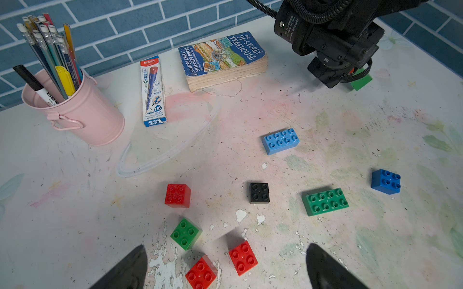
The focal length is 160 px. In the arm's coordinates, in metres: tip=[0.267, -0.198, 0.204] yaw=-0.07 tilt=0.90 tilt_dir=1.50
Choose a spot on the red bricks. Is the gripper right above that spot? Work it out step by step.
Red bricks: at (243, 258)
Where the gripper would land: (225, 239)
Offset right in the image ~ 0.025 m
Offset up in the image ~ -0.022 m
Image right, in the arm's axes = (cos(yaw), sin(yaw)) = (cos(-0.07), sin(-0.07)) = (0.998, -0.070)
Image up, in the arm's axes = (-sin(yaw), cos(yaw)) = (0.070, 0.998)
Move = offset right * image right + offset up * image up = 0.025 * (0.998, -0.070) + (-0.022) * (0.070, 0.998) = (0.023, -0.024) m
Goal = tip + move = (0.267, -0.198) + (0.023, -0.024) = (0.290, -0.222) m
Length of the move = sqrt(0.023**2 + (-0.024)**2) = 0.033 m
Lined up (within 0.02 m)? 0.033 >= 0.02, so no
